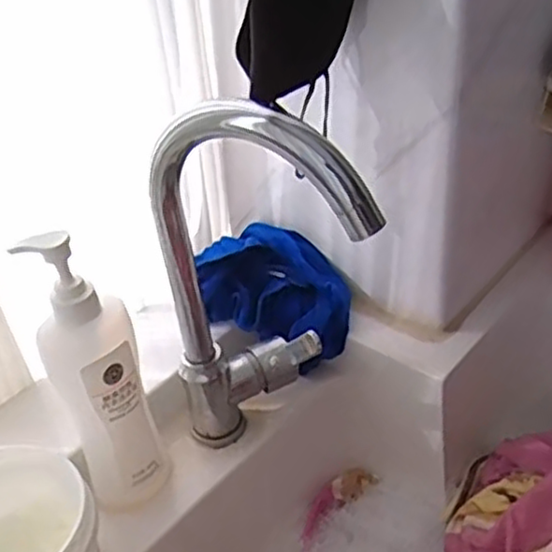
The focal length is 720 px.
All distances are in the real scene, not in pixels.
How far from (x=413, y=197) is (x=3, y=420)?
409 millimetres

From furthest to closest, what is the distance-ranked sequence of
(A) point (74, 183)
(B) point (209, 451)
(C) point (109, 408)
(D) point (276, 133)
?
1. (A) point (74, 183)
2. (B) point (209, 451)
3. (C) point (109, 408)
4. (D) point (276, 133)

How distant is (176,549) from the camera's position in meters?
0.869

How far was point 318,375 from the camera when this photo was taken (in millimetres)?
691

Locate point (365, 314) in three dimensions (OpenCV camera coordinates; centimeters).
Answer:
(8.6, 3.7, 68.8)

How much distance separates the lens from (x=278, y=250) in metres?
0.691

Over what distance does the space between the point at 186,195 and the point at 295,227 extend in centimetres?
11.9

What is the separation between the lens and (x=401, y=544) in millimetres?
654

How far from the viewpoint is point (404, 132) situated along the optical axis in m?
0.577

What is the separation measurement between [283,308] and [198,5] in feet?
0.919

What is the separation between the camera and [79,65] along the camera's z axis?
64.6 cm

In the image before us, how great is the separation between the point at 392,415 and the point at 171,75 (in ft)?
1.210

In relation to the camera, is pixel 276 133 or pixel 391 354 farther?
pixel 391 354

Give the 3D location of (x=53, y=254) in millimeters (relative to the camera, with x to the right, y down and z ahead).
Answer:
(-145, -14, 473)

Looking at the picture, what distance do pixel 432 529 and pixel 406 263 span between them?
25.0 centimetres

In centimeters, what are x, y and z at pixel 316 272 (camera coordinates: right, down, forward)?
(3.9, -0.3, 68.6)

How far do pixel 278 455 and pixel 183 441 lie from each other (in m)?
0.250

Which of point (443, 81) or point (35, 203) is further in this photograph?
point (35, 203)

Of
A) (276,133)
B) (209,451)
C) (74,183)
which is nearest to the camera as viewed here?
(276,133)

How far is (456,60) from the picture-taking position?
0.511 meters

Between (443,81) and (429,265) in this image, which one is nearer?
(443,81)

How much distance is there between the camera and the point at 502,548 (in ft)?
1.924

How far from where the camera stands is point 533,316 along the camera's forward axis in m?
0.716
